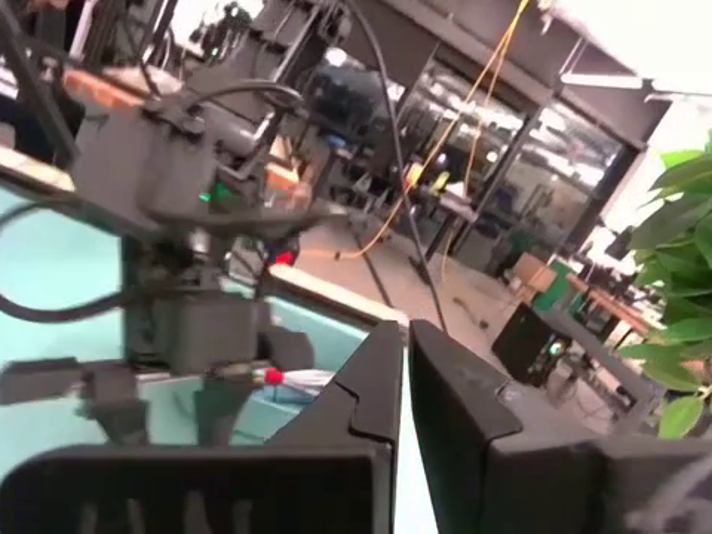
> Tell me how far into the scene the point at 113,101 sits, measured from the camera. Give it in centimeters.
148.2 centimeters
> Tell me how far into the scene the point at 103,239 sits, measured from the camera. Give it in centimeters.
61.6 centimeters
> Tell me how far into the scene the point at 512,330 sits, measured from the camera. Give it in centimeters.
354.3 centimeters
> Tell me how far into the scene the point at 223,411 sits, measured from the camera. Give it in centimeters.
29.2 centimeters
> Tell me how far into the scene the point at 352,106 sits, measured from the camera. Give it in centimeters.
388.9 centimeters
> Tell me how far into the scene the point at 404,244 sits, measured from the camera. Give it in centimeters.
489.1 centimeters
